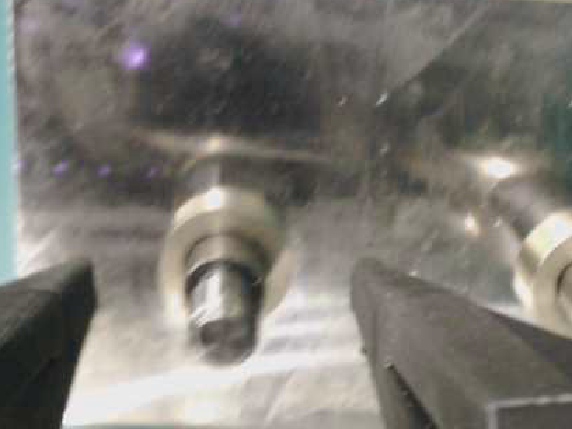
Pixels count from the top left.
[INFO] metal plate pixel: (383, 83)
[INFO] the spot at (167, 244) distance from lens: 7.0 in
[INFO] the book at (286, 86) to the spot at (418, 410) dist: book not visible
[INFO] viewer distance to the washer at (220, 241): 6.4 in
